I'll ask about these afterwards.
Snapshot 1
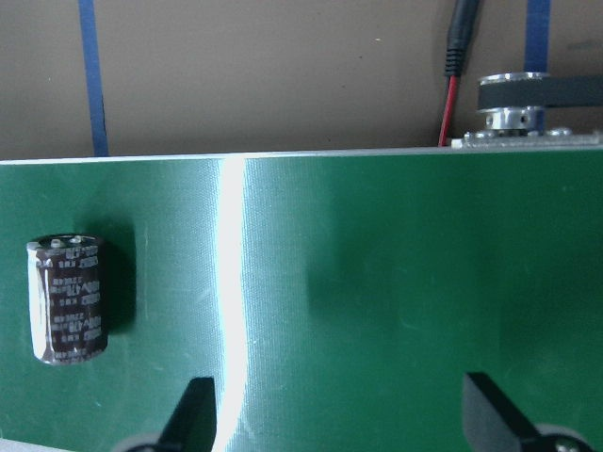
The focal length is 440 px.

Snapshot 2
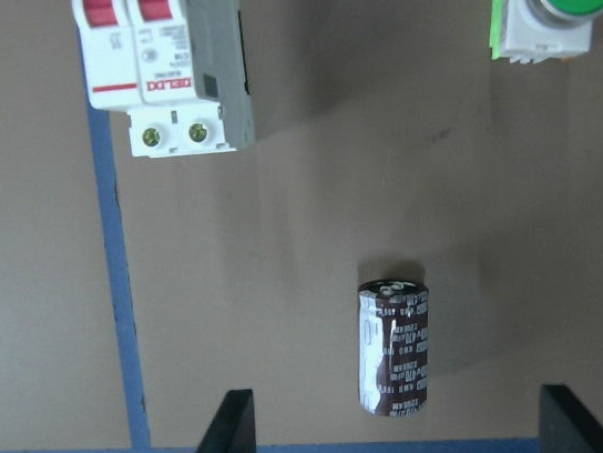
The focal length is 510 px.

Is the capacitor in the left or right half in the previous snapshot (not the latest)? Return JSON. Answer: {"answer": "left"}
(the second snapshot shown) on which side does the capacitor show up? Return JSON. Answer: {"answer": "right"}
